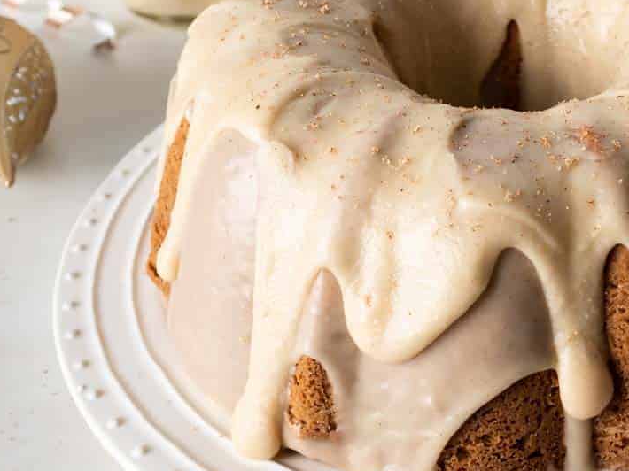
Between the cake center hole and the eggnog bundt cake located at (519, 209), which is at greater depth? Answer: the cake center hole
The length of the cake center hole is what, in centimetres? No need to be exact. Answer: 8 cm
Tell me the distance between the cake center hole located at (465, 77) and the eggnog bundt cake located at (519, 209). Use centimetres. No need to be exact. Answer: 17 cm
